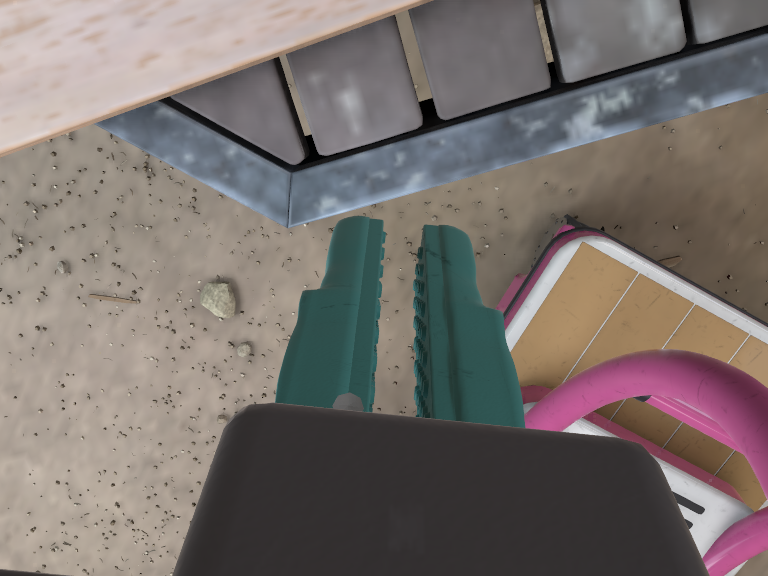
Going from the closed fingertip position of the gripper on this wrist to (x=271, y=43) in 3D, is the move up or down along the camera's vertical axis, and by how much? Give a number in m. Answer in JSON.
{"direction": "up", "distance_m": 0.108}

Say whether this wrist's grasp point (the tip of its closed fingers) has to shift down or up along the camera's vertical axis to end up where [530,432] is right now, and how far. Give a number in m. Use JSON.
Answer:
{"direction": "down", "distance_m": 0.019}

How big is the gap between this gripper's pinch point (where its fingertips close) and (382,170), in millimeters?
220

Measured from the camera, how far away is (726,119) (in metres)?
1.09

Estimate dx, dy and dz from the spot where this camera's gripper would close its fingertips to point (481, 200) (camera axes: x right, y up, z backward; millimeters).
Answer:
(154, 134, -979)

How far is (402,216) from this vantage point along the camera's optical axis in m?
1.16

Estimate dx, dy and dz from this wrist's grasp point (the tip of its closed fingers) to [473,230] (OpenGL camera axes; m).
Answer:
(0.144, 0.086, -0.997)

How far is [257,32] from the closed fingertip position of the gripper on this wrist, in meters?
0.21

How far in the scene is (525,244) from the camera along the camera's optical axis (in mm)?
1166

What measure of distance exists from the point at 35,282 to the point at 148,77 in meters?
1.02

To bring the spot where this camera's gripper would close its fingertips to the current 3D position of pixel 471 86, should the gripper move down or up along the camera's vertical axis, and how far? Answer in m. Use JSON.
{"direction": "up", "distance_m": 0.096}

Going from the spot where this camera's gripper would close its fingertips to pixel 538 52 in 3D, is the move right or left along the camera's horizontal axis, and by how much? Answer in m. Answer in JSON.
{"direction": "right", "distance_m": 0.074}

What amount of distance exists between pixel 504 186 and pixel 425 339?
1.04 m

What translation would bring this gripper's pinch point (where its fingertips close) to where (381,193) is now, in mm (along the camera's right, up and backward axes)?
(-5, 43, -216)

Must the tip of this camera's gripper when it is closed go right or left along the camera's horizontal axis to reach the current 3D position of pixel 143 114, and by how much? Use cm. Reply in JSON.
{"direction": "left", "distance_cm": 13.3}

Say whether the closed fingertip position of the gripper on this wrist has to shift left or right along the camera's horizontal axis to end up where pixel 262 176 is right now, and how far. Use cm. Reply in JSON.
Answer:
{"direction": "left", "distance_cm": 7.0}

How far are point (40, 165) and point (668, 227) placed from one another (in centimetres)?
103.4

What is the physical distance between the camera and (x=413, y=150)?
37.7 cm

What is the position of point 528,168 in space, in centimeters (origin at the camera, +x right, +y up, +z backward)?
(23.0, 19.0, -112.8)

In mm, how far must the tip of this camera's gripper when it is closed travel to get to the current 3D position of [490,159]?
223
